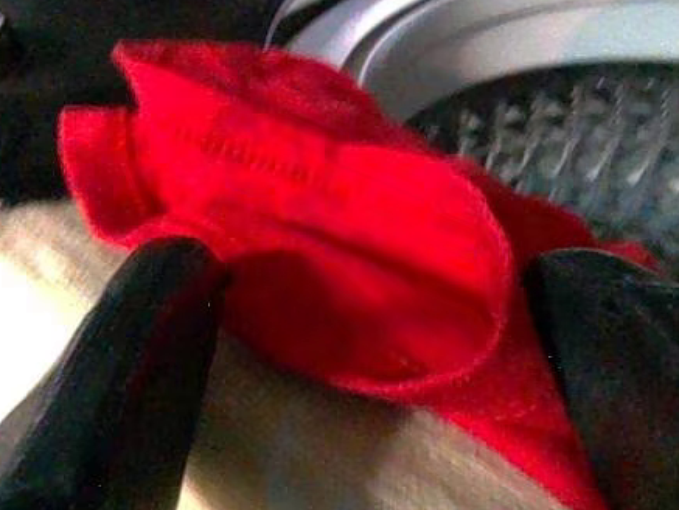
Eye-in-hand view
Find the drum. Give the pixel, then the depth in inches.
column 634, row 145, 17.8 inches
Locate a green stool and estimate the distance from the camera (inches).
not visible
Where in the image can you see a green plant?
no green plant in view
